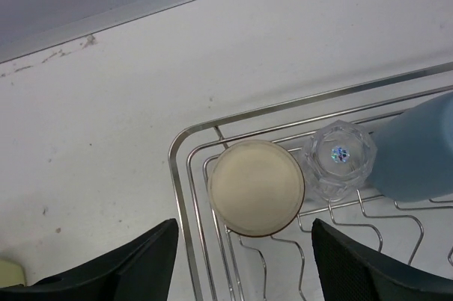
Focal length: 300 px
- The upturned beige cup at 256,187: nearer than 2.3 centimeters to the end effector's fingertips?
1. No
2. Yes
- 1.
- In which lateral direction, left or right, does the light blue tumbler at 427,146 sit relative to the gripper?
1. left
2. right
- 2.
- How far ahead of your fingertips is the light blue tumbler at 427,146, counting only the way the gripper faces?
1. 2.8 centimeters
2. 5.6 centimeters
3. 1.4 centimeters
- 2.
